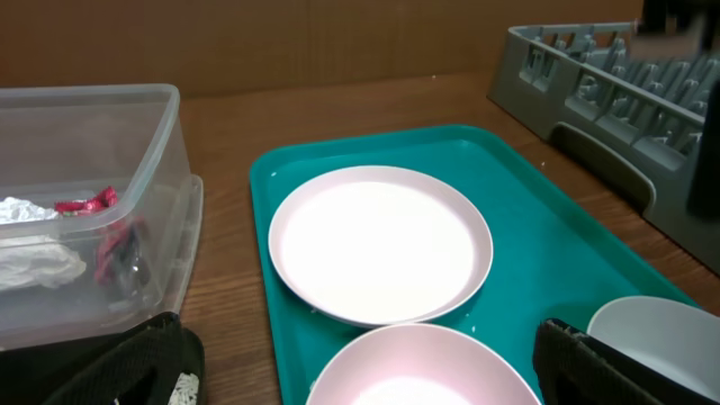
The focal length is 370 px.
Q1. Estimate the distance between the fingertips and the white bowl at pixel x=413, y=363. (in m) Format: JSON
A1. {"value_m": 0.137}

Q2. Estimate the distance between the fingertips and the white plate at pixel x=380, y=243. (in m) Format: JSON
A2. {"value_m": 0.225}

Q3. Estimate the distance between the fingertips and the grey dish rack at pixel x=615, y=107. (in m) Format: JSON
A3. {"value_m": 0.436}

